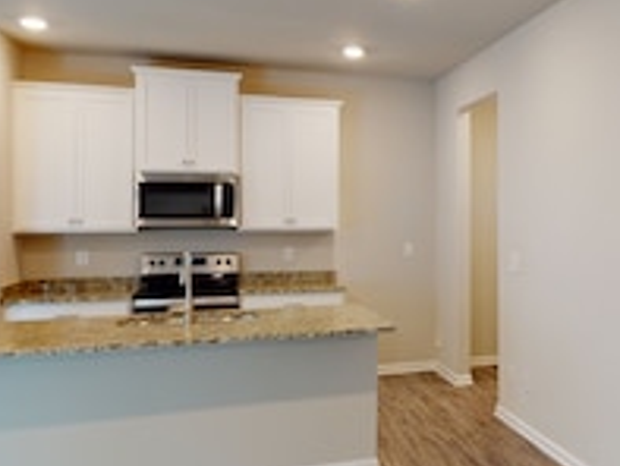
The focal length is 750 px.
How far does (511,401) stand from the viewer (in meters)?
4.94

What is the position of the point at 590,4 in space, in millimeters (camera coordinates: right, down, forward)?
(1461, -1195, 3750)

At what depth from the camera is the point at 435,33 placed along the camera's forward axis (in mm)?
5048

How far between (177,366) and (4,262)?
7.50 ft

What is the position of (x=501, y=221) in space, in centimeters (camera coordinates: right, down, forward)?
(133, -8, 501)

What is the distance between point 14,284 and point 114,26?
1995 millimetres

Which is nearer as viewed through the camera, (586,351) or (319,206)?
(586,351)

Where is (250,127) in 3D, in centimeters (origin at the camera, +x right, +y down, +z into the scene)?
(-36, -81, 630)

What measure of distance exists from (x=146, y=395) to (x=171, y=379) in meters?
0.14

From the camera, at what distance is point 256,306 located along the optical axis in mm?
6181

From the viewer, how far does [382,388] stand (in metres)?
6.27

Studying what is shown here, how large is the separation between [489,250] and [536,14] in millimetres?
2842

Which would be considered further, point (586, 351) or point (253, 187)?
point (253, 187)

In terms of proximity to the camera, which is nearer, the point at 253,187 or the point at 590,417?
the point at 590,417

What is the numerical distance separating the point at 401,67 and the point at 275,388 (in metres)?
3.17

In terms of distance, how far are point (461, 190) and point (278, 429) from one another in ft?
8.87

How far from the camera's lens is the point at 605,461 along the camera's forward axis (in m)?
3.56

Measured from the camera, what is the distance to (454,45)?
5.39 m

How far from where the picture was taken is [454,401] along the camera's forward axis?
5705 mm

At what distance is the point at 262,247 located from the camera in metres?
6.64

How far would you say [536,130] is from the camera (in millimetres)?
4441
